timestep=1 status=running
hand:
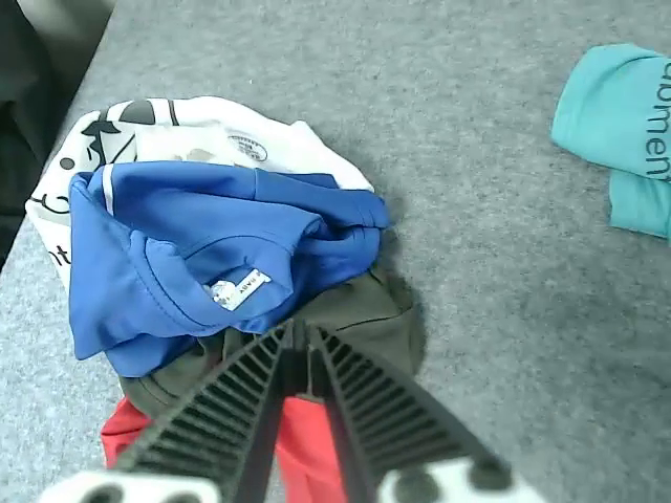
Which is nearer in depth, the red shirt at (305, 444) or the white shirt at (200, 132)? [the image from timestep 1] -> red shirt
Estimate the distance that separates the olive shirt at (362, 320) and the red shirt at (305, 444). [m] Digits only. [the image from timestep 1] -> 0.082
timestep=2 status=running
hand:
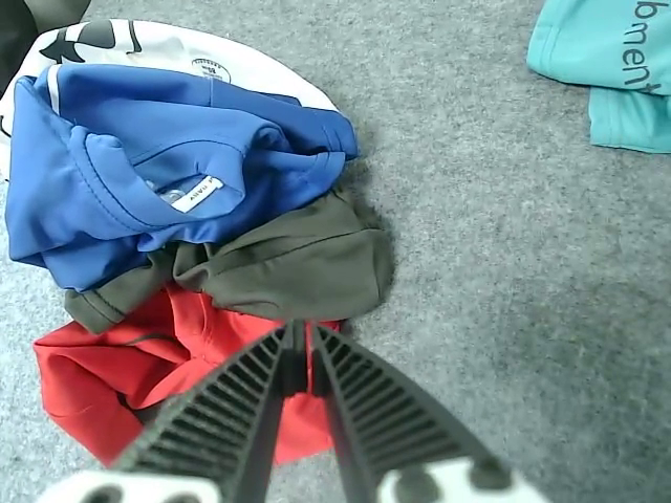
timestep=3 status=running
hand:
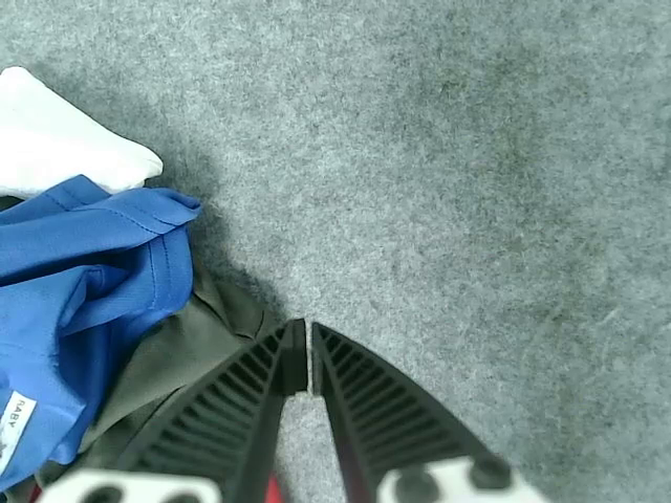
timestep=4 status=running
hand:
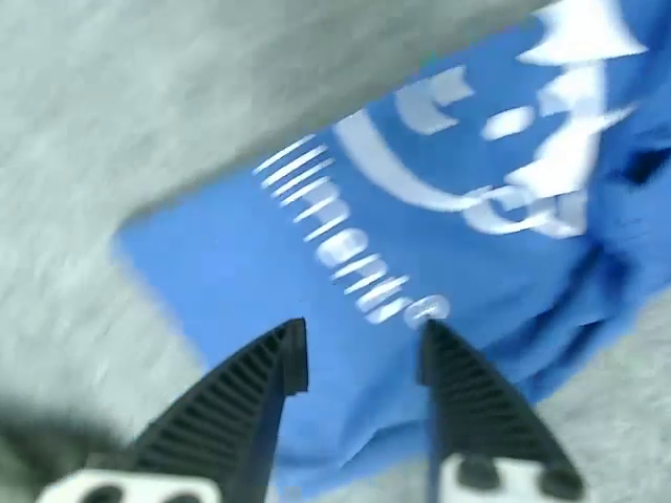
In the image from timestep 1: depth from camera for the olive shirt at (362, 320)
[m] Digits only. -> 0.301
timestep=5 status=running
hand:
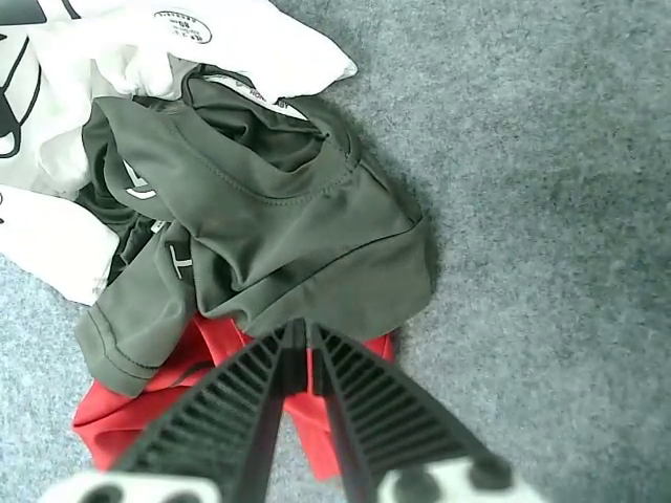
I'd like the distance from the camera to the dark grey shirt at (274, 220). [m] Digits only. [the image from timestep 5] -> 0.251
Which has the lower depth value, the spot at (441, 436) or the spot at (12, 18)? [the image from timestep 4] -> spot at (441, 436)
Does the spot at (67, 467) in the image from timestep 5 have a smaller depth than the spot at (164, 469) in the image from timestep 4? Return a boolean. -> False
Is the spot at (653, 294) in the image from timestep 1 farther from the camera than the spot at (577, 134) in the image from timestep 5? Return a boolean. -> True
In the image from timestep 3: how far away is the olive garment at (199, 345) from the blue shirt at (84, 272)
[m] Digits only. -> 0.061
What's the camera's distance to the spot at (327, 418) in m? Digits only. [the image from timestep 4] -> 0.228
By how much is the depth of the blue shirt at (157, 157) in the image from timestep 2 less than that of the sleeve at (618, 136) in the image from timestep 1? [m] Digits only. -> 0.048
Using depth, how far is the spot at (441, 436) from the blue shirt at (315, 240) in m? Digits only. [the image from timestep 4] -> 0.126
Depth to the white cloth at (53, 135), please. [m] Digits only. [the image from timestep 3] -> 0.213
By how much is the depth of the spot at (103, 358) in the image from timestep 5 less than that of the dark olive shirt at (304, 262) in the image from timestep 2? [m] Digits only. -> 0.042
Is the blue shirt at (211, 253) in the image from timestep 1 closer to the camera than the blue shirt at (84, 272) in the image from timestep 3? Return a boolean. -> False
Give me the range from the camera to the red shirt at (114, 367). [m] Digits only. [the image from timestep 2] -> 0.272
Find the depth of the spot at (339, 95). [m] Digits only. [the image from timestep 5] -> 0.295
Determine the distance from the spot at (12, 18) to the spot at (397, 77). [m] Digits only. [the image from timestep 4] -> 0.150
